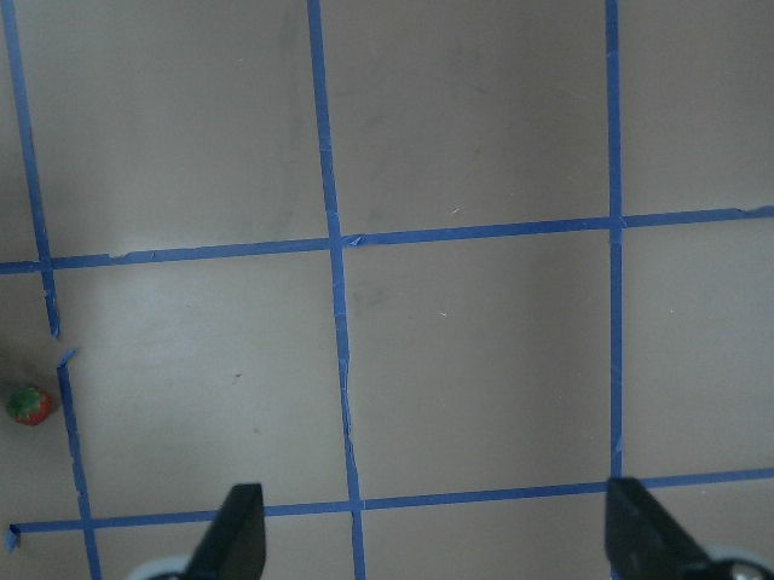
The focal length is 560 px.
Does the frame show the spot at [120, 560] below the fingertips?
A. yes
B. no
A
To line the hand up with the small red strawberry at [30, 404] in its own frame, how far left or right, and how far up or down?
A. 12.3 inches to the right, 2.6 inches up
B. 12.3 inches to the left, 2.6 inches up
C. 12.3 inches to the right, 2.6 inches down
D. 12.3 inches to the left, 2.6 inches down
D
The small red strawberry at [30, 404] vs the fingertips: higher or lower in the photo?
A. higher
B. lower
A
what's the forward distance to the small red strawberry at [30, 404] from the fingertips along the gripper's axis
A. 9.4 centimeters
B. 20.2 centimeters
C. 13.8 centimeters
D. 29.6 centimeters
D
